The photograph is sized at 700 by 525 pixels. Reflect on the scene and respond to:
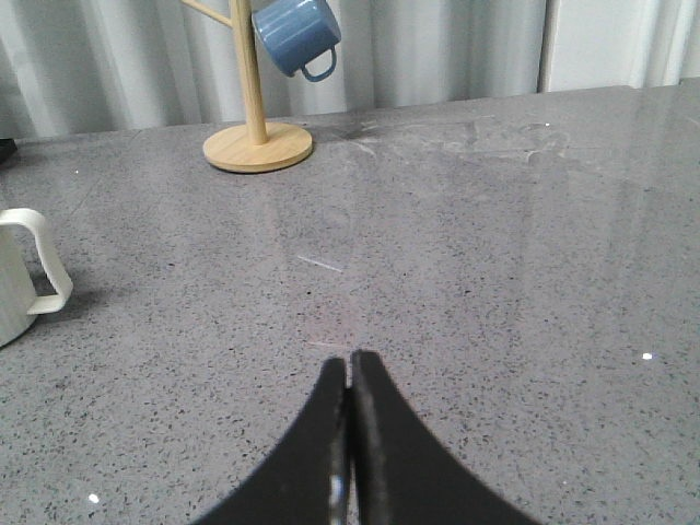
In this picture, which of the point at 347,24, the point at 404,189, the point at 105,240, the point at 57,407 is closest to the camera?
the point at 57,407

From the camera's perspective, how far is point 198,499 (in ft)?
0.850

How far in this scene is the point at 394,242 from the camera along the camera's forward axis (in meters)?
0.444

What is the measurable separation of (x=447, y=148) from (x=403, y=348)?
1.092ft

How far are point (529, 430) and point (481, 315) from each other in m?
0.093

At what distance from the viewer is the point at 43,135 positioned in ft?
2.409

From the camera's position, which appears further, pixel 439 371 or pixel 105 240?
pixel 105 240

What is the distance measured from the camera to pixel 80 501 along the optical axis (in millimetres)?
262

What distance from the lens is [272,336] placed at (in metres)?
0.354

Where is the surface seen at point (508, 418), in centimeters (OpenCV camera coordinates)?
(8.6, 8.9, 28.7)

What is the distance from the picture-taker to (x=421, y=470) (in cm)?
7.1

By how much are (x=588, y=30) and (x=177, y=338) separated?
65.4 cm

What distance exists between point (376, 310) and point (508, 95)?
0.506 m

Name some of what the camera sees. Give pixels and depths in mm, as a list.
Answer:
- wooden mug tree [259,144]: 616 mm
- blue mug [296,36]: 526 mm

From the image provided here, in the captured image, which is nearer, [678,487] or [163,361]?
[678,487]

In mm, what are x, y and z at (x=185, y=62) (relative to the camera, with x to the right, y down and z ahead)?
(-214, -248, 718)

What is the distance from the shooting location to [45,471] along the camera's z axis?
0.277 m

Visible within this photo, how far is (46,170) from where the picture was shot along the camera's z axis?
0.627 meters
